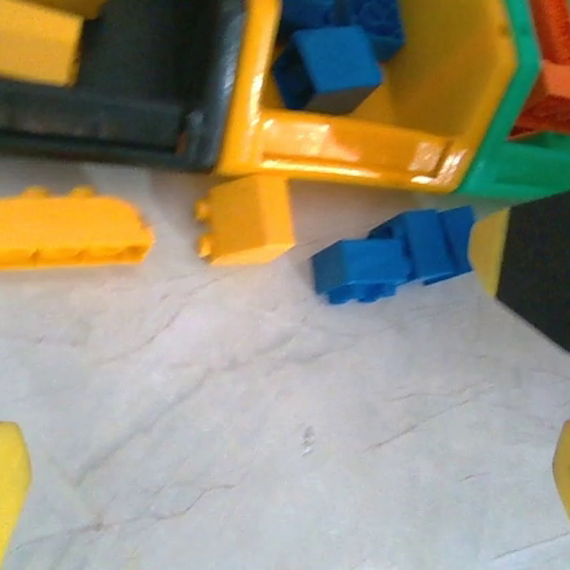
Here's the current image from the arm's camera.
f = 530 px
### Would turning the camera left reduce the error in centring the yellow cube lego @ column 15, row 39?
Yes.

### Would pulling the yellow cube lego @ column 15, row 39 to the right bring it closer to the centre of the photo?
Yes.

